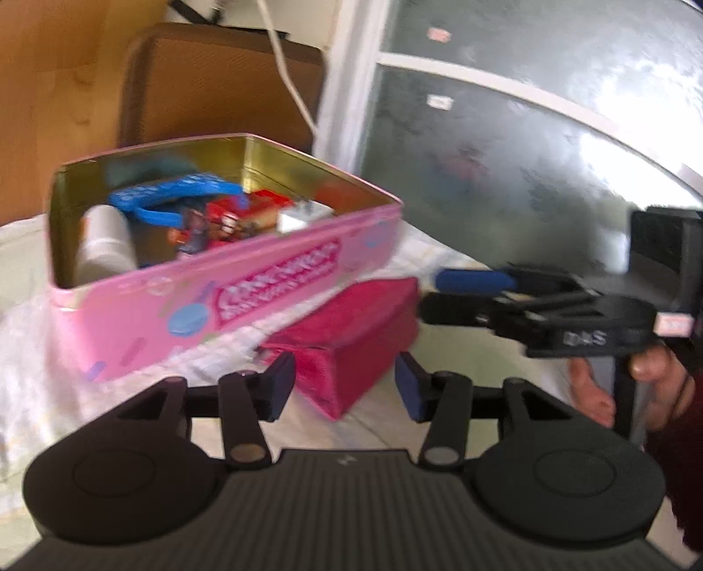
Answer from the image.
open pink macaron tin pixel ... <246, 290>
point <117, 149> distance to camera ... 33 cm
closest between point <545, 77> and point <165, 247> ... point <165, 247>
